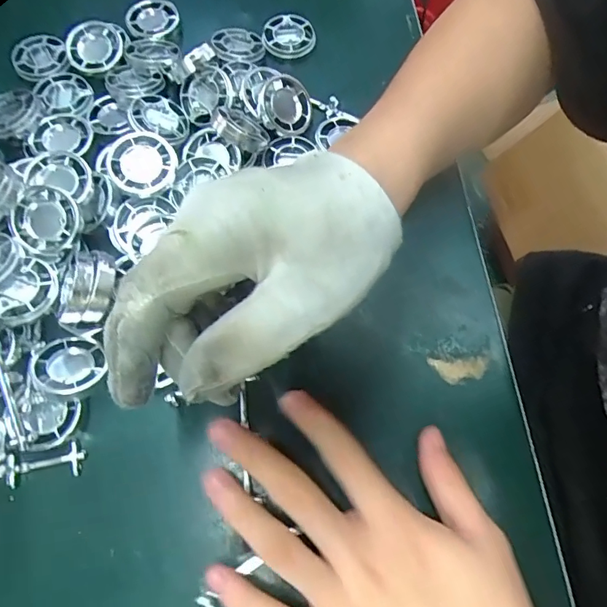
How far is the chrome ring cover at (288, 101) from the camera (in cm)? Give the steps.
Edge pixels: (285, 74), (285, 136)
Physical span ~ 4.2 cm
Span in the image = 136 - 74 = 62 px
Focal length ~ 480 px
Distance = focal length * physical span / span in the image = 480 * 4.2 / 62 = 32.5 cm
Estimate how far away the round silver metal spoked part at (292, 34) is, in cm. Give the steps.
Edge pixels: (261, 36), (316, 36)
Physical span ~ 4.2 cm
Span in the image = 316 - 261 = 55 px
Distance = focal length * physical span / span in the image = 480 * 4.2 / 55 = 36.7 cm
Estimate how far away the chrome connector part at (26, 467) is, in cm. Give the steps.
Edge pixels: (0, 473), (86, 456)
Physical span ~ 4.6 cm
Span in the image = sqrt((86 - 0)**2 + (473 - 456)**2) = 88 px
Distance = focal length * physical span / span in the image = 480 * 4.6 / 88 = 25.1 cm
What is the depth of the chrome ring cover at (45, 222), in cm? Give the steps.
Edge pixels: (8, 222), (82, 222)
Physical span ~ 4.3 cm
Span in the image = 82 - 8 = 74 px
Distance = focal length * physical span / span in the image = 480 * 4.3 / 74 = 27.9 cm
